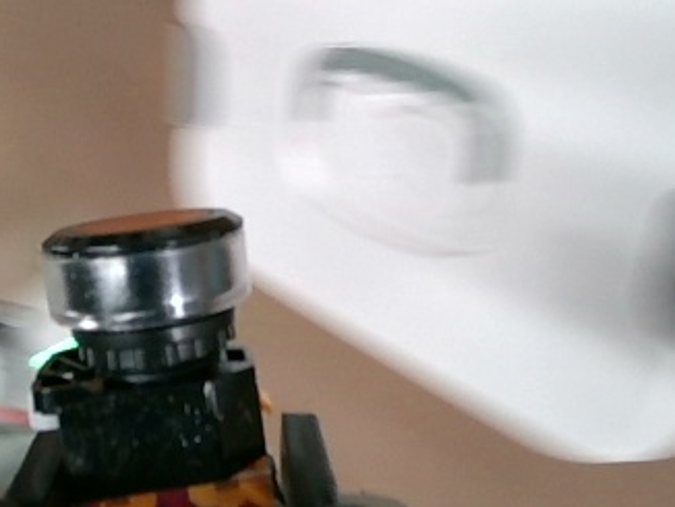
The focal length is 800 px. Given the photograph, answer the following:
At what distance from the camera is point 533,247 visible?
1.155 ft

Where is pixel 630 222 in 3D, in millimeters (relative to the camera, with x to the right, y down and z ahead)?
(111, -13, 321)

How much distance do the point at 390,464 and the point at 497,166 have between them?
1.345 ft

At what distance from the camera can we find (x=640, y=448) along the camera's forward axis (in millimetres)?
354

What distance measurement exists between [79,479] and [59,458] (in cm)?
1.2

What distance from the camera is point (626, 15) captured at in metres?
0.296

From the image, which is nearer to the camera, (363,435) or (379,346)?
(379,346)

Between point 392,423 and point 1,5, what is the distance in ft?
2.265

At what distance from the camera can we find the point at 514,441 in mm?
604

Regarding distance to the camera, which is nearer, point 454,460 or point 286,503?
point 286,503

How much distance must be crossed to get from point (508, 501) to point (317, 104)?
0.359 meters

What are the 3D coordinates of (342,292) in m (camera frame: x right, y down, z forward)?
(0.002, 0.020, 0.441)

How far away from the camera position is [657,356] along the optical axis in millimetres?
332

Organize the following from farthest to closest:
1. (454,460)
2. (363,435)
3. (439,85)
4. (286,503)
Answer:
(363,435) > (454,460) > (439,85) > (286,503)

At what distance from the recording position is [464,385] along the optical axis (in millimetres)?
402

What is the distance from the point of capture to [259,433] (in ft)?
0.444

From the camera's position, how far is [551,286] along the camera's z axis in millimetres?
352

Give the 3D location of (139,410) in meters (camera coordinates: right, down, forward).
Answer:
(-0.031, 0.025, 0.126)

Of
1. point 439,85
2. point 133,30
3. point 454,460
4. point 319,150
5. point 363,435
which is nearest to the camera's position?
point 439,85

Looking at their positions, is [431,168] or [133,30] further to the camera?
[133,30]

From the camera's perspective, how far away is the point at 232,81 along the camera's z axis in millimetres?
453

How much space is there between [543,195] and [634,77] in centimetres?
6.1

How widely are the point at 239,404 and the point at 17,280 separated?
1095mm
